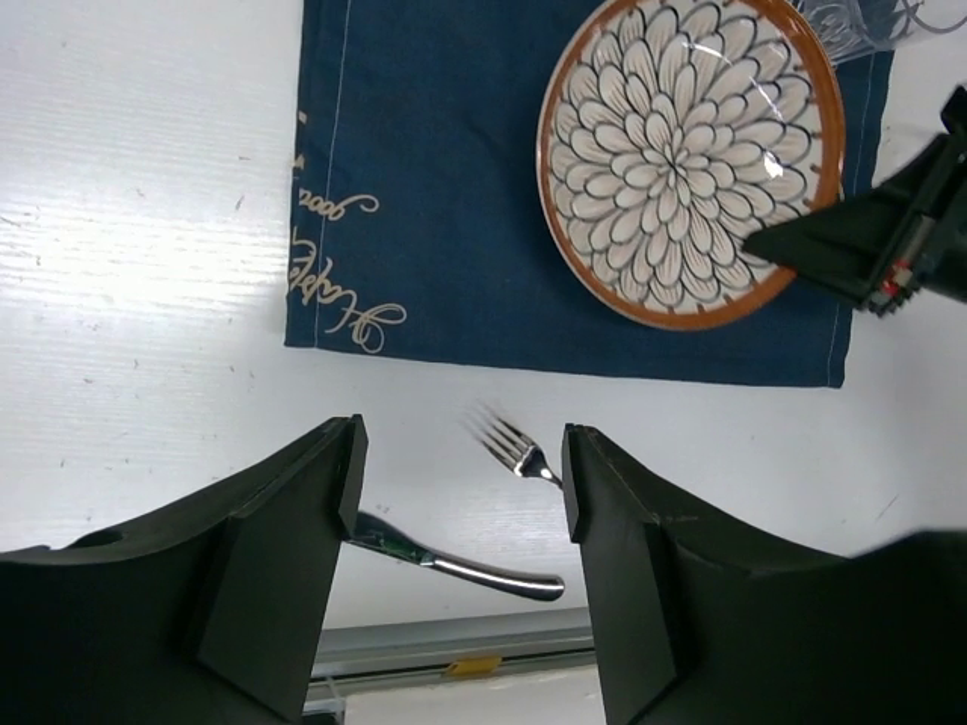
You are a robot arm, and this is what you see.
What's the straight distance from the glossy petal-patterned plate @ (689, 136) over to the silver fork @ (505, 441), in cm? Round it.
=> 24 cm
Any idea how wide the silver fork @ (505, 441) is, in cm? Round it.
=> 3 cm
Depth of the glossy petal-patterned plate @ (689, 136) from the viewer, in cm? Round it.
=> 38 cm
